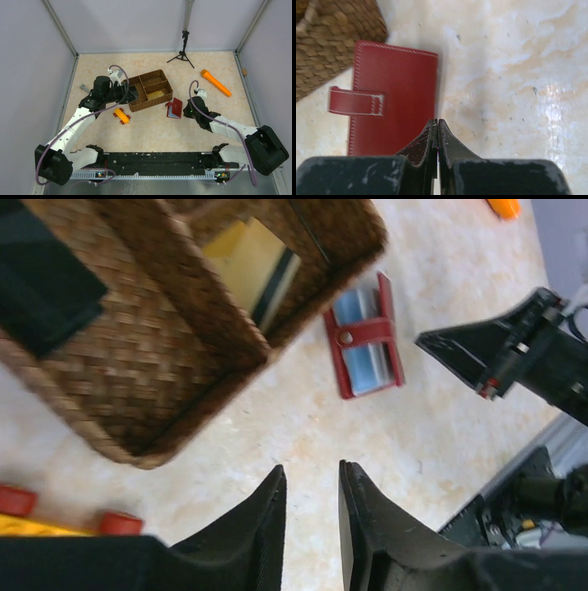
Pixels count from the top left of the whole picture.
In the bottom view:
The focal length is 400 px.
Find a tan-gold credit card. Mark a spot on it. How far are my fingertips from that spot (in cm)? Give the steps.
Where the fingertips would meet: at (317, 472), depth ≈ 14.9 cm
Tan-gold credit card: at (252, 263), depth ≈ 33.6 cm
Forward = object depth - fingertip depth = 33.6 - 14.9 = 18.7 cm
Right of the fingertips ≈ -5.5 cm
Down from the fingertips ≈ -15.1 cm
Total distance = sqrt(forward^2 + right^2 + down^2) = sqrt(18.7^2 + (-5.5)^2 + (-15.1)^2) = 24.7 cm
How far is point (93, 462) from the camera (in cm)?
26.7
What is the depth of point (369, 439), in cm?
41.6
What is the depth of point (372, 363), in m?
0.37
